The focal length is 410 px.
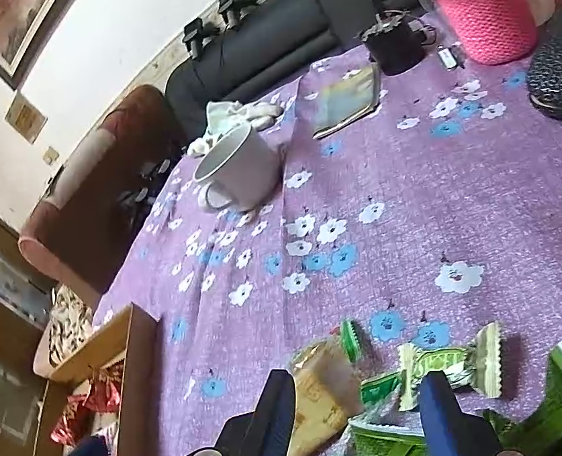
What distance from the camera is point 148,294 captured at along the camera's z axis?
48.7 centimetres

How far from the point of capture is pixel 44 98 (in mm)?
2112

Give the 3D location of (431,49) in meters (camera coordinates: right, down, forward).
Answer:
(0.165, -0.214, 0.428)

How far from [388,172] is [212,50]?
1470 mm

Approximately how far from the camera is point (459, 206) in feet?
0.796

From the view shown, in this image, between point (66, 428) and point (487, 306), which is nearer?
point (487, 306)

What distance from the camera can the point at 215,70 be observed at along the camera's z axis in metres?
1.548

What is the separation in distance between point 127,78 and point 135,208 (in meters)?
0.860

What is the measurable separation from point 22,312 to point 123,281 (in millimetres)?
3021

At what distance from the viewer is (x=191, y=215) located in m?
0.575

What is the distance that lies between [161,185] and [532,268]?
5.032 ft

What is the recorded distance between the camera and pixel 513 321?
173 mm

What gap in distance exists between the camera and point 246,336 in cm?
30.5

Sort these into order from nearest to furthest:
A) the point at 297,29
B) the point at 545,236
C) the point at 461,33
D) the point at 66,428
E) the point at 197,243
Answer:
the point at 545,236, the point at 461,33, the point at 66,428, the point at 197,243, the point at 297,29

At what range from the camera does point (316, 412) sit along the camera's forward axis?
200mm

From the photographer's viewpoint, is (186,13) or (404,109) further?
(186,13)

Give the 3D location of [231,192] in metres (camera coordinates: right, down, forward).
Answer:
(-0.051, -0.037, 0.421)

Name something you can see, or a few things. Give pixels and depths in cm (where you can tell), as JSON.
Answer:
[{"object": "white mug", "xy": [237, 170], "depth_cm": 41.3}, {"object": "dark sofa", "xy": [294, 39], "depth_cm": 137.9}, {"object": "cardboard box", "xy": [119, 341]}, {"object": "yellow packet", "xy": [317, 405], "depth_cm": 20.1}]
